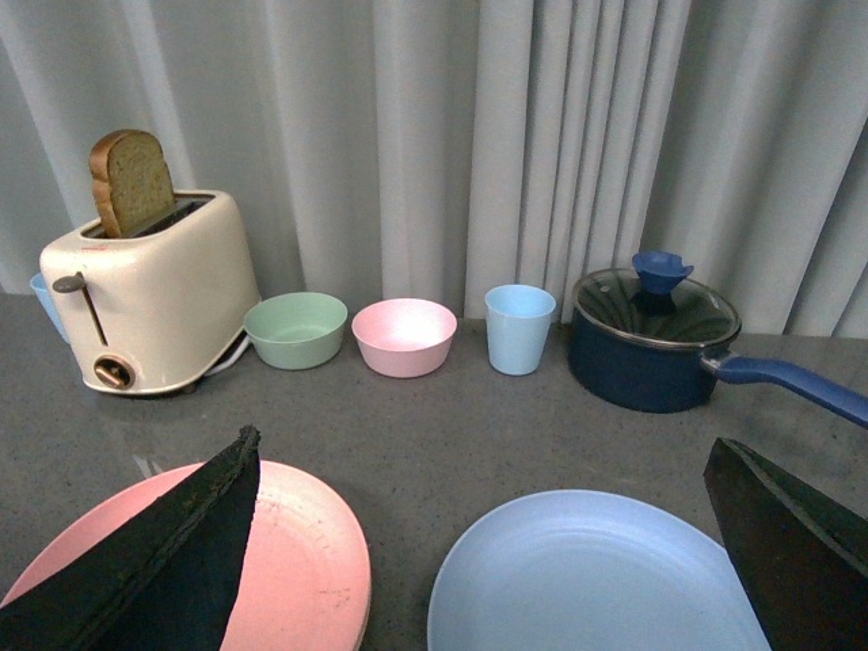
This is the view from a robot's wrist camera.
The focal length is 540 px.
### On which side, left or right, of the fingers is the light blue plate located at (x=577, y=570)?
right

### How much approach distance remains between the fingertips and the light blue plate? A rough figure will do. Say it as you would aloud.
seven inches

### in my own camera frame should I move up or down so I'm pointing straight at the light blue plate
down

